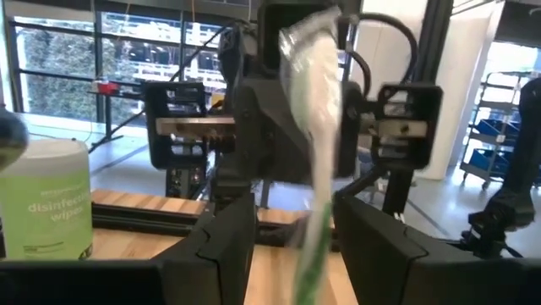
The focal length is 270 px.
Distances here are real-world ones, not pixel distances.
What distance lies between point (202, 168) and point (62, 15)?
5.387 meters

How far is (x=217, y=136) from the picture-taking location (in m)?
0.180

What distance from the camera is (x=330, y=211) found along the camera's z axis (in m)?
0.093

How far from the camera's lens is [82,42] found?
4.154 m

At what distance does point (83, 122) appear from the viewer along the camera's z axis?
14.155 ft

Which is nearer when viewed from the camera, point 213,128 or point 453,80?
point 213,128

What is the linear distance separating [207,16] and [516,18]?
14.975 ft

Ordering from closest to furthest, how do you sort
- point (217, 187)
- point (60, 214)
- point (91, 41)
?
point (60, 214) → point (217, 187) → point (91, 41)

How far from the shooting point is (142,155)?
12.269ft

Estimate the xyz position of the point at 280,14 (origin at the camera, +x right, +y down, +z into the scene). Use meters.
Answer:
(0.005, -0.090, 0.176)

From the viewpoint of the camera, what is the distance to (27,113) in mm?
4298

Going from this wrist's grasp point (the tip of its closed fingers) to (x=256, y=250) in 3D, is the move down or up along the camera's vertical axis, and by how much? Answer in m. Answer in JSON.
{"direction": "down", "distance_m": 0.185}

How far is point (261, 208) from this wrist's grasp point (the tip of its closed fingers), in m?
0.677

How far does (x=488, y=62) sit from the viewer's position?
4.025 m

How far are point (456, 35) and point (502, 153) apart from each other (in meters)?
1.767

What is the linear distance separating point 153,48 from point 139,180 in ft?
7.913

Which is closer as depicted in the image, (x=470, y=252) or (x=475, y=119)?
(x=470, y=252)

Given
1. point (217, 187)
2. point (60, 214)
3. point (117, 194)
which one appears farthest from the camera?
point (117, 194)

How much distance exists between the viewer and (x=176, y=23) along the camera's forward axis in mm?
4190

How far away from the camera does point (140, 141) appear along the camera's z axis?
14.061 feet

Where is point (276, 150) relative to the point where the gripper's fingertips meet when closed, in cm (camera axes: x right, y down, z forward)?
(-0.8, -2.2, 3.6)

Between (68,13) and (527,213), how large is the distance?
550.5 cm

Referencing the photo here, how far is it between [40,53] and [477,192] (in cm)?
683.2

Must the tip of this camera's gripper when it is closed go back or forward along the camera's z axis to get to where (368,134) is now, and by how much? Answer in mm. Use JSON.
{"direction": "forward", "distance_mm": 72}

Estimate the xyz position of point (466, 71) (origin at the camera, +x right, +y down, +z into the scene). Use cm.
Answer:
(271.7, -116.7, 379.4)

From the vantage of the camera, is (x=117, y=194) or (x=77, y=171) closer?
(x=77, y=171)

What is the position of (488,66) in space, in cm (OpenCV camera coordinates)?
(324.4, -132.8, 406.6)
